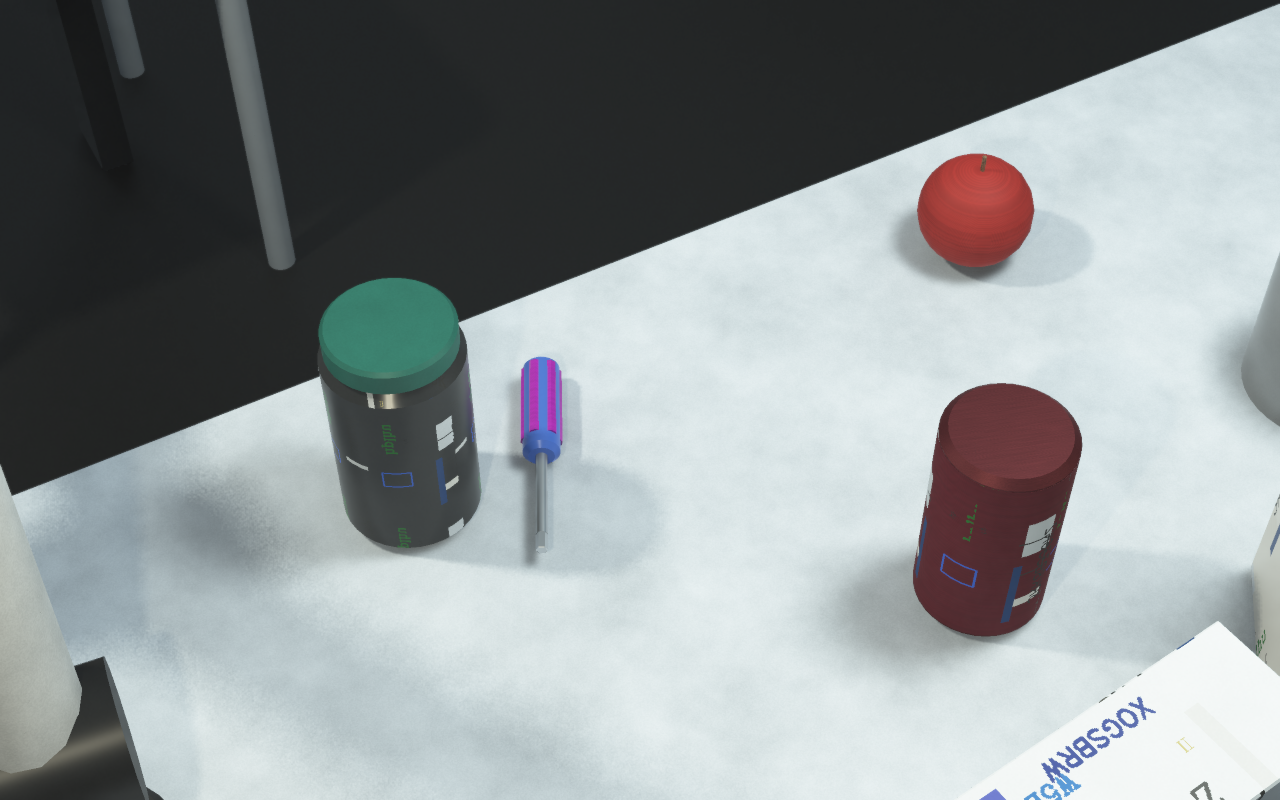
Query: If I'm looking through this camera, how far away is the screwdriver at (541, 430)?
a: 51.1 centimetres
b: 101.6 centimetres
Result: b
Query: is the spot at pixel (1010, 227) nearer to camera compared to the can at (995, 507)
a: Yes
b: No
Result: b
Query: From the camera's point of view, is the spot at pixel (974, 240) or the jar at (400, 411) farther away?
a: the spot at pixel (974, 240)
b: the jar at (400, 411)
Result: a
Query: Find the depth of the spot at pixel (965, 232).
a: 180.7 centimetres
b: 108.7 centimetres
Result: b
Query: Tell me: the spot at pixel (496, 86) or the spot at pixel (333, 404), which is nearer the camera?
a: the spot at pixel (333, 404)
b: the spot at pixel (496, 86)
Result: a
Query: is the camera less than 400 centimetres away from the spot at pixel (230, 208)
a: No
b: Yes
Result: b
